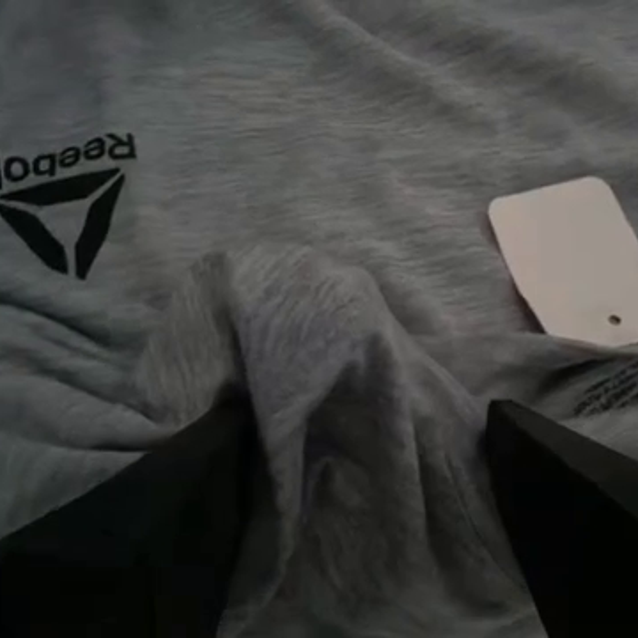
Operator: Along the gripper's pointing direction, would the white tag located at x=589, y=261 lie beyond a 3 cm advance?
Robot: yep
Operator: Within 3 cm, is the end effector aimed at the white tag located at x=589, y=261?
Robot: nope
